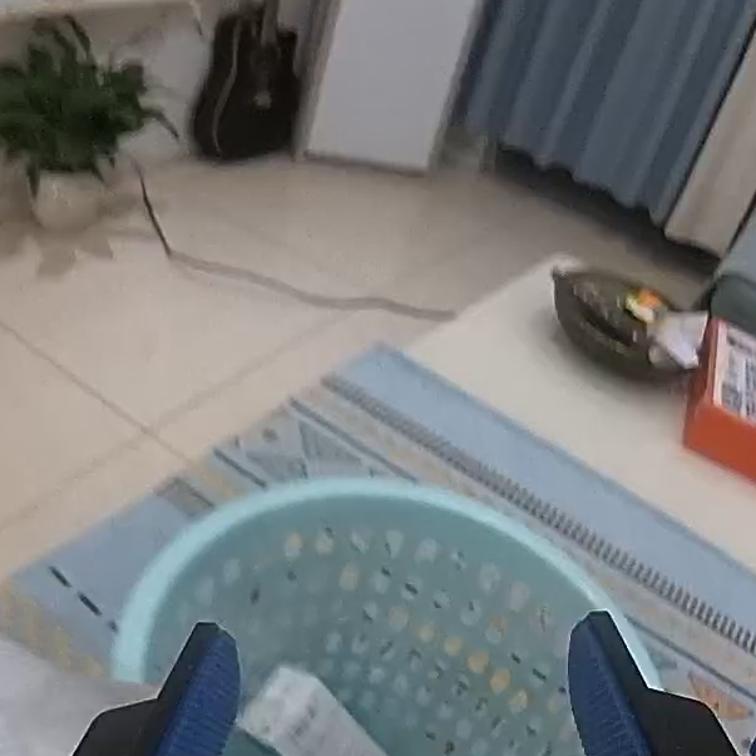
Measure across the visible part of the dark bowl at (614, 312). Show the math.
Actual size ≈ 24.8 cm
Edges: (551, 288), (697, 362)
Size in pixels = √((697 - 551)² + (362 - 288)²) = 164 px
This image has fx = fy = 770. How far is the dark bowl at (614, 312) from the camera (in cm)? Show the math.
Distance from the camera = focal length × actual size / size in pixels = 770 × 24.8 / 164 = 116.4 cm
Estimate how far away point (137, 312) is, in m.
1.615
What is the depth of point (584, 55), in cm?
234.7
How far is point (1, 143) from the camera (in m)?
1.547
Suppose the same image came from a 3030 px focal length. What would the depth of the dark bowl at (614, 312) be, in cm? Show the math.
Distance from the camera = focal length × actual size / size in pixels = 3030 × 24.8 / 164 = 458.2 cm
